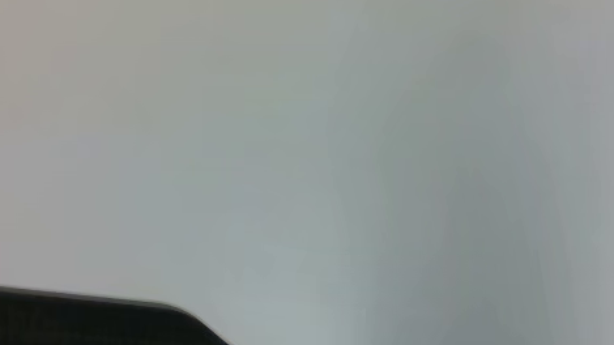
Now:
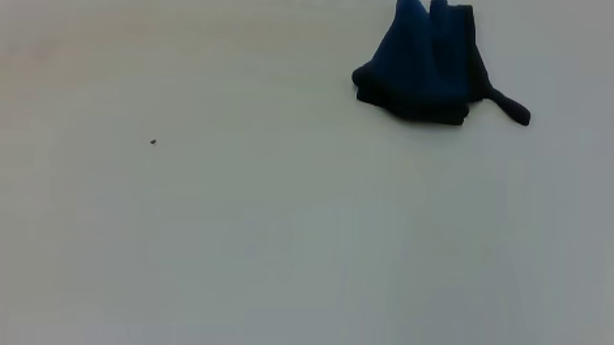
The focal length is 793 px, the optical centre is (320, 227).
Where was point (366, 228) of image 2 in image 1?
[372, 34]
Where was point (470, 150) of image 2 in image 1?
out of view
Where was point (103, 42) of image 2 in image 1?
out of view
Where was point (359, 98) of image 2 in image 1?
out of view
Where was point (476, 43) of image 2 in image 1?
out of view
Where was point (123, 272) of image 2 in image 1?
[100, 82]
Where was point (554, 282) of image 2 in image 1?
[579, 100]
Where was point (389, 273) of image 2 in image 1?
[397, 88]
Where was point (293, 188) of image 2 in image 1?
out of view
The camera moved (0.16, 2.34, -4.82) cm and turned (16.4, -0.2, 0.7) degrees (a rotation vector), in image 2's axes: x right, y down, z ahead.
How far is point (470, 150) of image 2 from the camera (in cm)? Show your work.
Same point in image 1: out of view, so can't triangulate
Estimated depth ≈ 59.0 cm
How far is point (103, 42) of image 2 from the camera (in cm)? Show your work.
Same point in image 1: out of view, so can't triangulate
Estimated depth ≈ 65.2 cm
